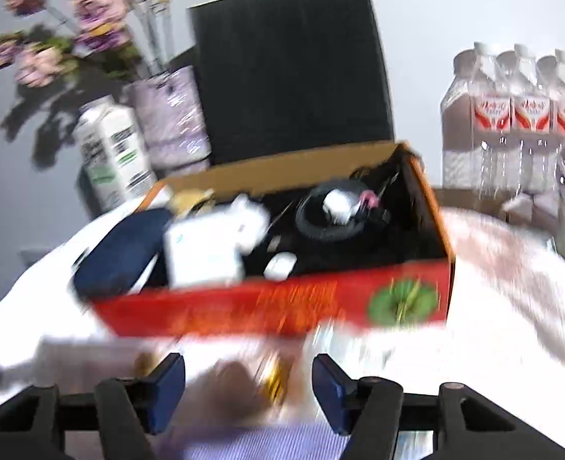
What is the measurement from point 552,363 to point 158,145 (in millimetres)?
563

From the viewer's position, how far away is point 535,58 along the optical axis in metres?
0.41

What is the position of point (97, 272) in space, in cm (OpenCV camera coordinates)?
(-16.4, 3.6, 30.7)

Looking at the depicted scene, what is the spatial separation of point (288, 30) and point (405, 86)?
0.634ft

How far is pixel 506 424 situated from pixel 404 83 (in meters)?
0.53

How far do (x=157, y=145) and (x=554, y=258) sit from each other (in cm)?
53.9

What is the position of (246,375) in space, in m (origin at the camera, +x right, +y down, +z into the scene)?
(-0.024, 0.102, 0.252)

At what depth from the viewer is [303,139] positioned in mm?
493

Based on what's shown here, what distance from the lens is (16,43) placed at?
18.26 inches

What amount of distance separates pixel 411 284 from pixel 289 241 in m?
0.16

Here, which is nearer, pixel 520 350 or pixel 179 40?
pixel 520 350

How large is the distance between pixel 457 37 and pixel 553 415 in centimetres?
47.7

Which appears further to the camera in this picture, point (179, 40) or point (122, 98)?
point (122, 98)

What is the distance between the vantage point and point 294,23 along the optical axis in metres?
0.43

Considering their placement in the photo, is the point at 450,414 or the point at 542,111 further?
the point at 542,111

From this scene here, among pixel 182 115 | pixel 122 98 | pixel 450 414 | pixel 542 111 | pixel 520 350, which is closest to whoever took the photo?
pixel 450 414

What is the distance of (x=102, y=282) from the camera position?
30.0 centimetres

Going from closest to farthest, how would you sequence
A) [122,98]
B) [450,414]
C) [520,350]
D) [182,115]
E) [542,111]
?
[450,414] → [520,350] → [542,111] → [182,115] → [122,98]

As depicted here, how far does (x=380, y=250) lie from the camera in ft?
1.14

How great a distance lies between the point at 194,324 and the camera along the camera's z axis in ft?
1.03

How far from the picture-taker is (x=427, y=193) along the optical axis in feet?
1.05

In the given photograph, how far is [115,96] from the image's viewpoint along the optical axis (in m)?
0.68

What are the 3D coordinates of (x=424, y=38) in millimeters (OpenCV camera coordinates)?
(205, -276, 465)
